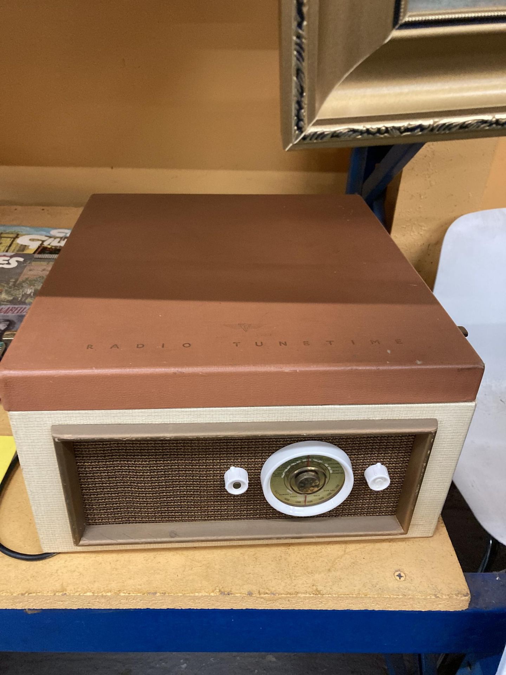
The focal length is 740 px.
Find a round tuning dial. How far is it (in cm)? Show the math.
Position in the image: (307, 478)
Edge pixels: (261, 486), (352, 470)
Span in pixels = sqrt((352 - 261)^2 + (486 - 470)^2) = 92 px
Physical span ≈ 7.8 cm
Distance = focal length * physical span / span in pixels = 740 * 7.8 / 92 = 62.7 cm
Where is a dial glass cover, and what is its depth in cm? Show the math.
Position in the image: (307, 480)
Edge pixels: (270, 487), (344, 473)
Span in pixels = sqrt((344 - 270)^2 + (487 - 473)^2) = 75 px
Physical span ≈ 6.4 cm
Distance = focal length * physical span / span in pixels = 740 * 6.4 / 75 = 63.1 cm
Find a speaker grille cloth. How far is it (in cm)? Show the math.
Position in the image: (202, 472)
Edge pixels: (81, 482), (404, 469)
Span in pixels = sqrt((404 - 81)^2 + (482 - 469)^2) = 323 px
Physical span ≈ 27.6 cm
Distance = focal length * physical span / span in pixels = 740 * 27.6 / 323 = 63.2 cm
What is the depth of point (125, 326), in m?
0.597
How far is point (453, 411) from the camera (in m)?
0.596
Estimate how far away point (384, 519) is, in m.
0.668
